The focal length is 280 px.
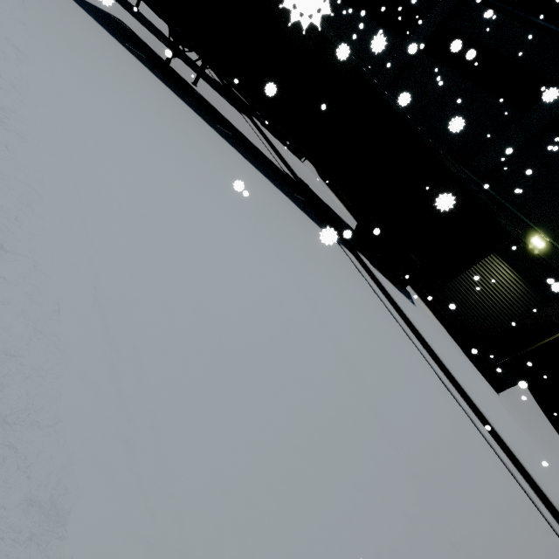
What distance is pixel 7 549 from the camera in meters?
1.46

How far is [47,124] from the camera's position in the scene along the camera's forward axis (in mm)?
3951

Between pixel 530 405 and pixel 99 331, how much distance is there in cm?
1875

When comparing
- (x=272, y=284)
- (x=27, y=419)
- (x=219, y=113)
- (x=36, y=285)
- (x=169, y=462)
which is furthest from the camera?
(x=219, y=113)

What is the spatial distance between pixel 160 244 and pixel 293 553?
11.9 ft

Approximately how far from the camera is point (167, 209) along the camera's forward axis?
4.51 meters

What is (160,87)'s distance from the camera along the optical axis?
8.41 meters

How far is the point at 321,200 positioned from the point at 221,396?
1045 cm

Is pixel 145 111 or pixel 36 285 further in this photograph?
pixel 145 111

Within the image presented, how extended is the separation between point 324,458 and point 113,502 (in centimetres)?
227

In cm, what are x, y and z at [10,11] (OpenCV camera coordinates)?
(-504, -503, 525)

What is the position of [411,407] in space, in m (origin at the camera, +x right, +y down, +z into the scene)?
(2.66, 2.57, 5.62)

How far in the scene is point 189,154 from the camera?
6.60 m

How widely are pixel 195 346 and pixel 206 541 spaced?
165 cm

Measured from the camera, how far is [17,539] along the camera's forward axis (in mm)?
1506

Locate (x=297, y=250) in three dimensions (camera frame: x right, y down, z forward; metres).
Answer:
(0.45, -0.74, 7.09)

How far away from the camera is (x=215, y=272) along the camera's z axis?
4.24 m

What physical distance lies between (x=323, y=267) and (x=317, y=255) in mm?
498

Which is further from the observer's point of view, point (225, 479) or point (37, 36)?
point (37, 36)

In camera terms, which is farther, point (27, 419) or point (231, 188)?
point (231, 188)

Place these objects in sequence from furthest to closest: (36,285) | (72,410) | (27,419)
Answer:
(36,285) → (72,410) → (27,419)

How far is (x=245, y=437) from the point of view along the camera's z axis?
282 centimetres

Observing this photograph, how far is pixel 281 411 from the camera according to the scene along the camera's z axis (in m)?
3.34
